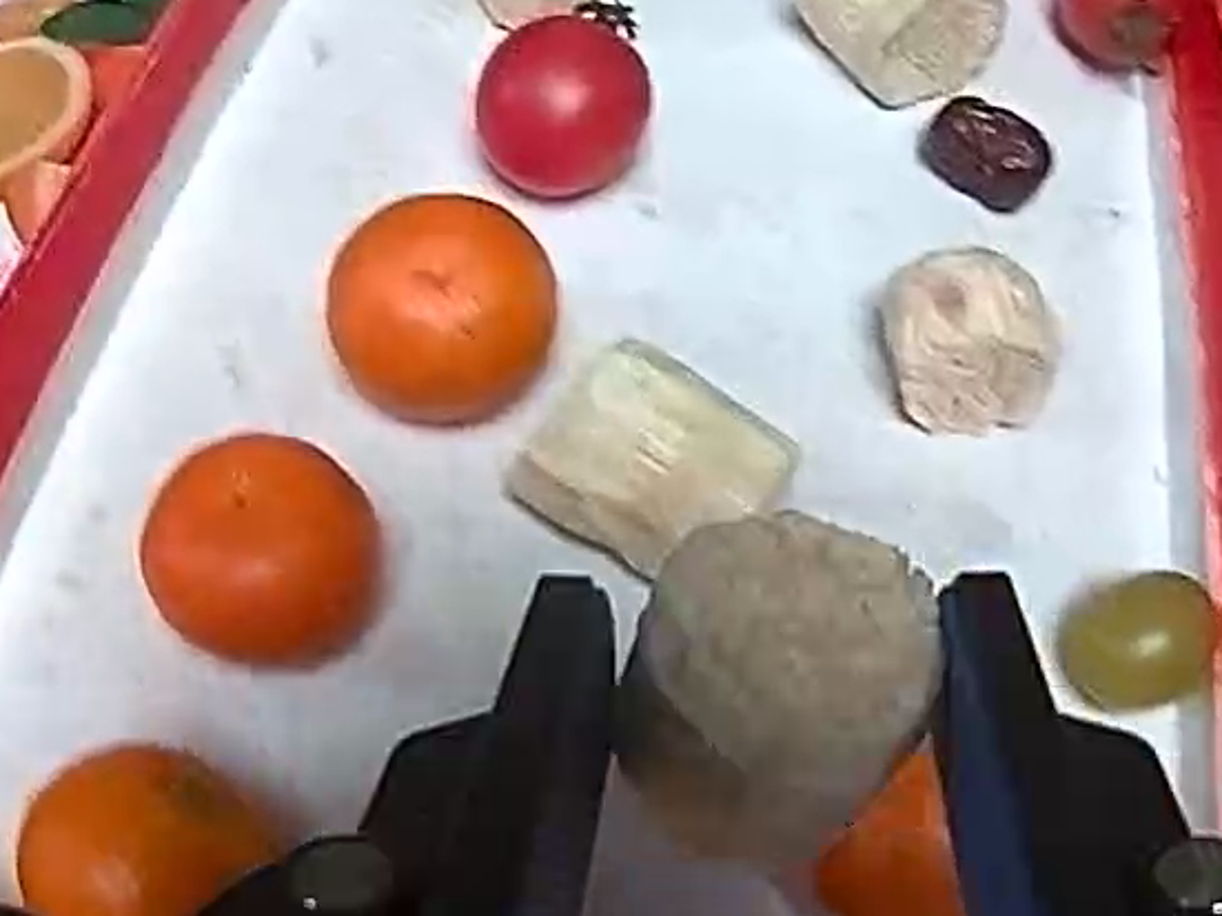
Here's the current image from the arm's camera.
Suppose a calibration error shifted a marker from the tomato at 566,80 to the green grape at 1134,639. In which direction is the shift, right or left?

right

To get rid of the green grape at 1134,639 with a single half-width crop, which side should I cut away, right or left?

right

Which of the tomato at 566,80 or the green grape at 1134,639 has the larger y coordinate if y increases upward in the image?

the tomato

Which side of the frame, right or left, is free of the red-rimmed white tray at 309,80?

right

